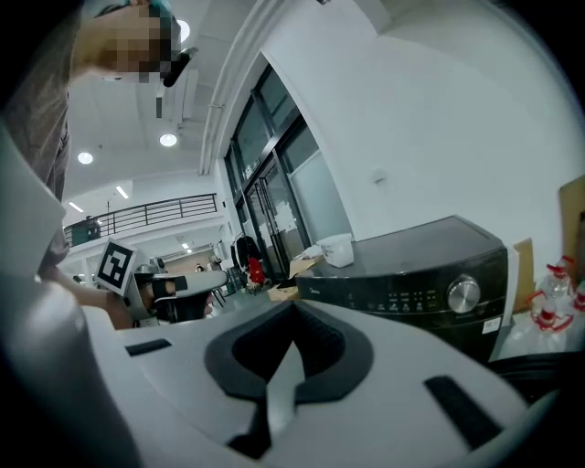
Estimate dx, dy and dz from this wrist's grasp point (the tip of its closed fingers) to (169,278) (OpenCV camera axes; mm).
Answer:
(-146, 6, 27)

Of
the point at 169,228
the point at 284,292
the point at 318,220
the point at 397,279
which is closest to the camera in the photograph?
the point at 397,279

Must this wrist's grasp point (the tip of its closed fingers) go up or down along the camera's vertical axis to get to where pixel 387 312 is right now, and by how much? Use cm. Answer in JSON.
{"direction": "down", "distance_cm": 13.0}

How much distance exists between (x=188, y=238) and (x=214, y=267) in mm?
2107

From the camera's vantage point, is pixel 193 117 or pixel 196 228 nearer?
pixel 193 117

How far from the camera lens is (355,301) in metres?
0.310

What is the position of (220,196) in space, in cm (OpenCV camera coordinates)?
(-251.1, -124.0, 449.1)

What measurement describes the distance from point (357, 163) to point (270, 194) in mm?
1999

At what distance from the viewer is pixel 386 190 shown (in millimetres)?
915

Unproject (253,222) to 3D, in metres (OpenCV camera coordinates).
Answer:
(-0.962, -0.214, 3.416)

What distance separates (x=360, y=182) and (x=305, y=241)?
4.158 ft

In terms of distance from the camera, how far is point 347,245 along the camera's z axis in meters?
0.403

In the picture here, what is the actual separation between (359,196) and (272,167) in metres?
1.912

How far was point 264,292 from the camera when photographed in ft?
9.770

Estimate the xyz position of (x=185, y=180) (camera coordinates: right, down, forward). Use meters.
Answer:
(-4.181, -1.985, 4.435)

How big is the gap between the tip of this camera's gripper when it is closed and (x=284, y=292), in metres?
1.424

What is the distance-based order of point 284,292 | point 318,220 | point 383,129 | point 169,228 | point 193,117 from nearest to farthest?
point 383,129 → point 284,292 → point 318,220 → point 193,117 → point 169,228

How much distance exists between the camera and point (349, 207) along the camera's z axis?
1185 millimetres

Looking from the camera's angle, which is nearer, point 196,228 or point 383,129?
point 383,129

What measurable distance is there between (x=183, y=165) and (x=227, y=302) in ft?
17.121

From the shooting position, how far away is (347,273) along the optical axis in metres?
0.347

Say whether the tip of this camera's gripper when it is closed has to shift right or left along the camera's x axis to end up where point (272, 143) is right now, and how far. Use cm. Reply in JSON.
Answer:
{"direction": "left", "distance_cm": 32.0}

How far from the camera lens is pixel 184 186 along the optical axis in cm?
437.0

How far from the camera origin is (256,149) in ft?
9.445

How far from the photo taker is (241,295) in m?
3.260

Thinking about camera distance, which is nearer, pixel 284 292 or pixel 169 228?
pixel 284 292

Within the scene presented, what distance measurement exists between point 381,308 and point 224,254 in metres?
5.078
